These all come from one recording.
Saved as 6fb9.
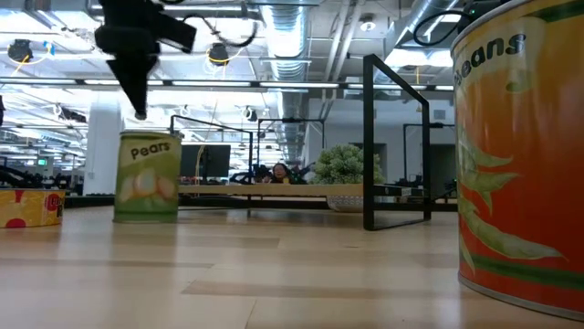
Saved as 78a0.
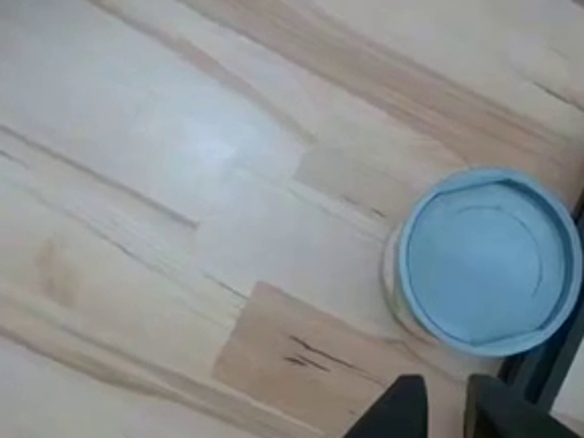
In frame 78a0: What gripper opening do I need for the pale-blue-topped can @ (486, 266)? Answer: ~6.4 cm
